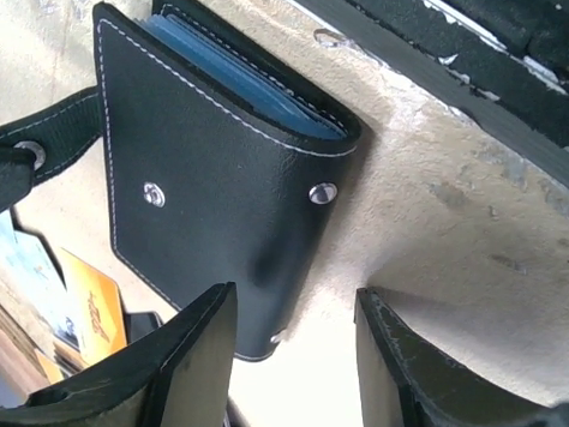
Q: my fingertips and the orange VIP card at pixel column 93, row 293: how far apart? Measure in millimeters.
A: 187 mm.
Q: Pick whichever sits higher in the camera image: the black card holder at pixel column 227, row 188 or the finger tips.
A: The black card holder at pixel column 227, row 188.
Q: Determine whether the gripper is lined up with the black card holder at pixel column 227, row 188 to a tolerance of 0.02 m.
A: No.
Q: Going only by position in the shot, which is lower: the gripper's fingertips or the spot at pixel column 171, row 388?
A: The spot at pixel column 171, row 388.
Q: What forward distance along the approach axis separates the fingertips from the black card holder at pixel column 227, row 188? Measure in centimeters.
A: 1.7 cm.
